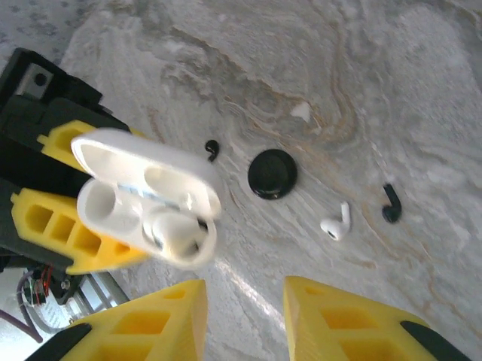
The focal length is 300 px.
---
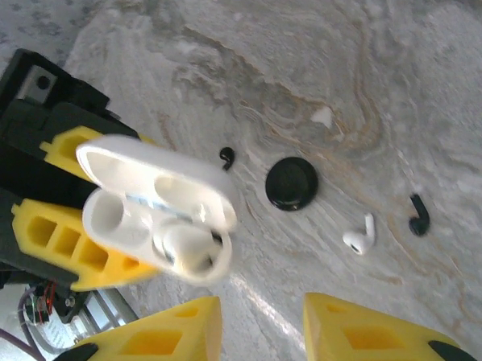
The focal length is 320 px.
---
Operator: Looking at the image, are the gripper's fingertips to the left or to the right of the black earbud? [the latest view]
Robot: left
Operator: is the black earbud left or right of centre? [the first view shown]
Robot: right
